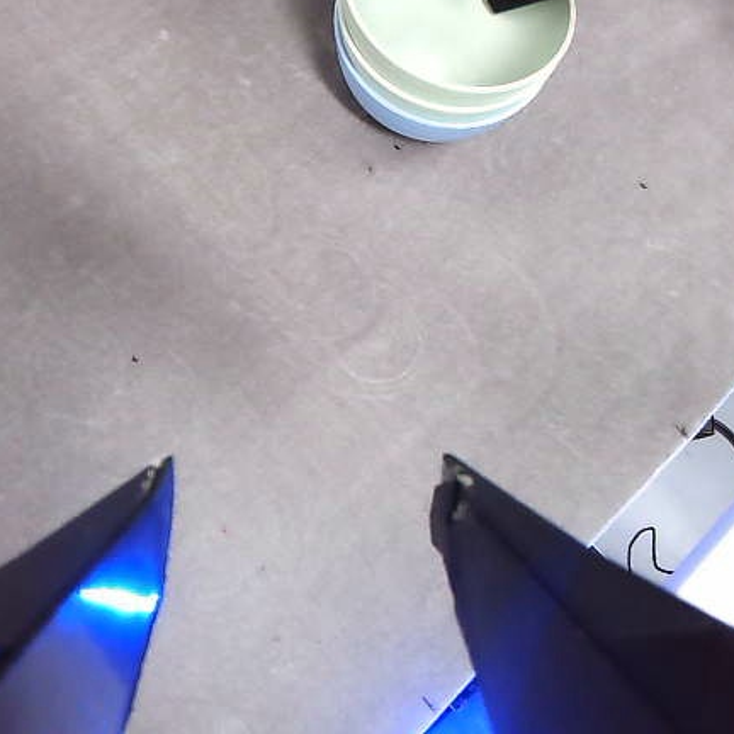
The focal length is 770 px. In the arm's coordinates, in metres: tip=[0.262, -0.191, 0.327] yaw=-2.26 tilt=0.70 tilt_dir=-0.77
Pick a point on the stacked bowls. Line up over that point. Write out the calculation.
Stacked bowls: at (456, 29)
Where the gripper would land: (272, 575)
Error right in the image ~ 0.114 m
Error up in the image ~ 0.332 m
Image right, in the arm's axes = (cos(yaw), sin(yaw)) = (cos(-2.26), sin(-2.26)) = (-0.636, -0.772)
Image up, in the arm's axes = (-sin(yaw), cos(yaw)) = (0.772, -0.636)
Move = error right * image right + error up * image up = 0.114 * (-0.636, -0.772) + 0.332 * (0.772, -0.636) = (0.184, -0.299) m
New position = tip + move = (0.262, -0.191) + (0.184, -0.299) = (0.446, -0.490) m
Distance to move = sqrt(0.184**2 + (-0.299)**2) = 0.351 m
Lined up to begin with (within 0.02 m)? 0.351 >= 0.02, so no
